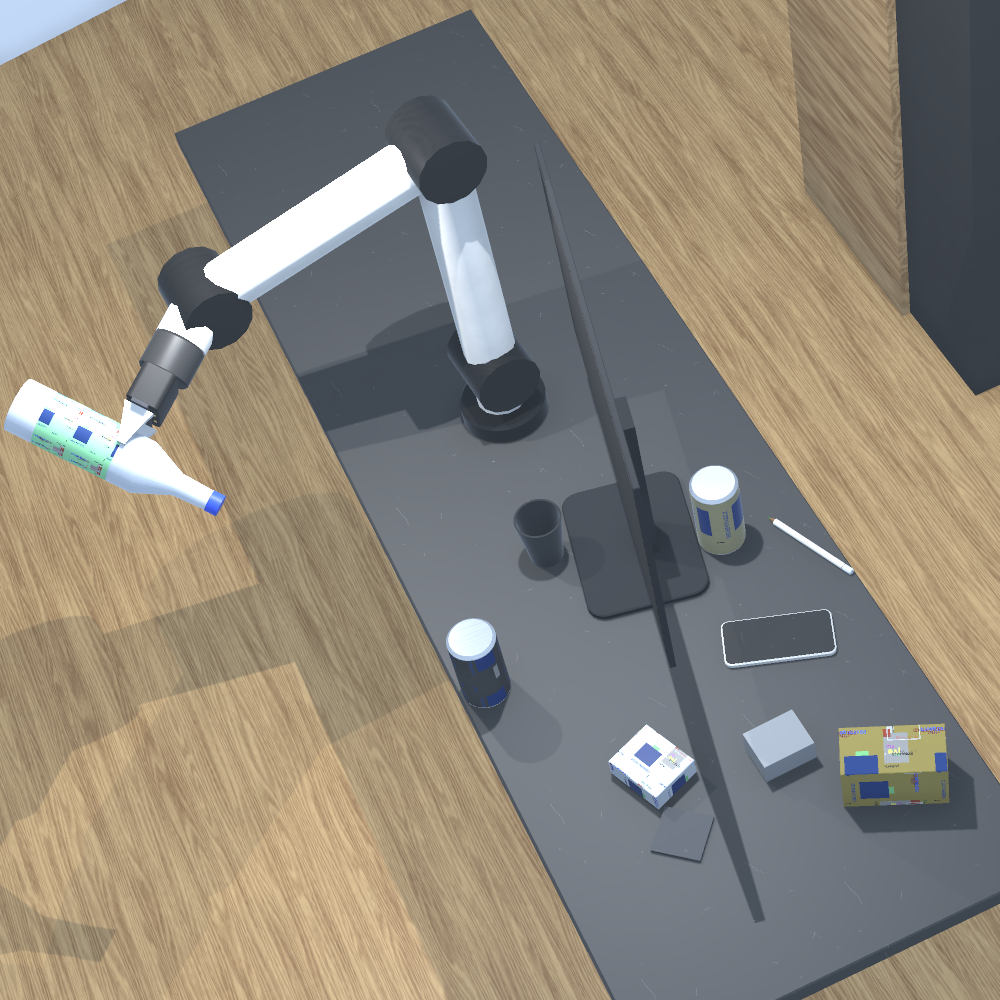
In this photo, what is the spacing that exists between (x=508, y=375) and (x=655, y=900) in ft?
2.619

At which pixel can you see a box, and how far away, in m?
(894,765), 2.785 m

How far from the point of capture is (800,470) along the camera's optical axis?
4.063m

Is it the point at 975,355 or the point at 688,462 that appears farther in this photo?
the point at 975,355

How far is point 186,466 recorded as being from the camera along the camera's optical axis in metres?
4.320

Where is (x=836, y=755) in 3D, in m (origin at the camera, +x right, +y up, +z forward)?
(0.427, -0.324, 2.898)

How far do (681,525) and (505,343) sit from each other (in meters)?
0.354

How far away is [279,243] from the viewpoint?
2.997m

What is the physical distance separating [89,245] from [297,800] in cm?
147.2

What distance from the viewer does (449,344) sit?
3.267 metres

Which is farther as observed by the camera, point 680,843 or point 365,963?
point 365,963

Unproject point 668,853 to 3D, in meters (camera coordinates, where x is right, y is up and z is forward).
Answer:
(0.210, -0.441, 2.849)

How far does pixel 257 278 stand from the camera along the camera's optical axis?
119.12 inches

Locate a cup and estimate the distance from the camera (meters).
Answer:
[540,531], 3.168 meters

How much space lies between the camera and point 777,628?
302.1 centimetres

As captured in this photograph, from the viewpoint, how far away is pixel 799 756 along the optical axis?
288.1cm

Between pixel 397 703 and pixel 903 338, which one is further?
pixel 903 338

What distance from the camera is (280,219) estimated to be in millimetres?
3006

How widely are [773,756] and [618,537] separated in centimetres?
43.2
